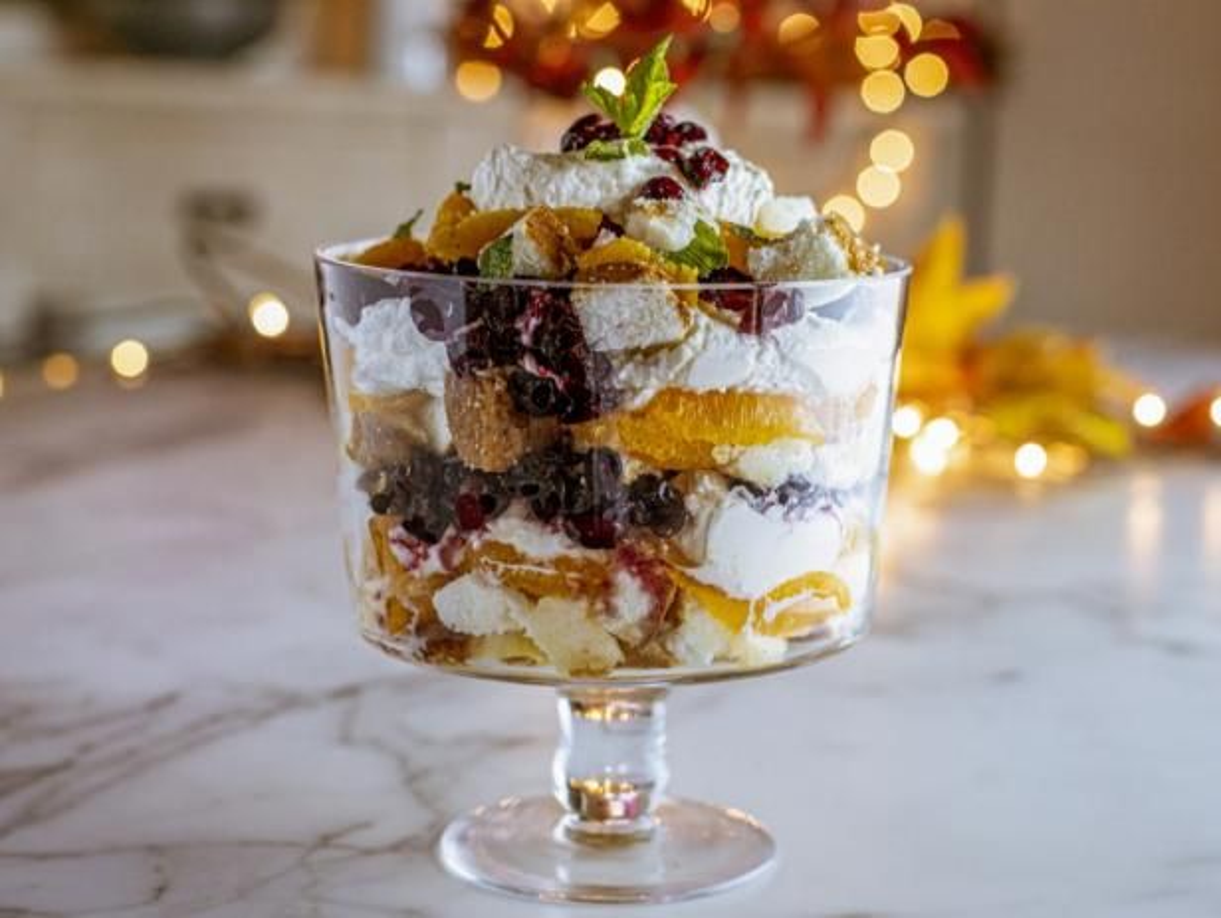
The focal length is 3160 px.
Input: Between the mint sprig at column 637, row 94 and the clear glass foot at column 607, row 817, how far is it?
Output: approximately 25.4 centimetres
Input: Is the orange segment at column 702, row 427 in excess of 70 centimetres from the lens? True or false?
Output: true
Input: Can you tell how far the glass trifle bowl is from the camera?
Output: approximately 99.5 centimetres
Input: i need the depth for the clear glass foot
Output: approximately 111.4 centimetres
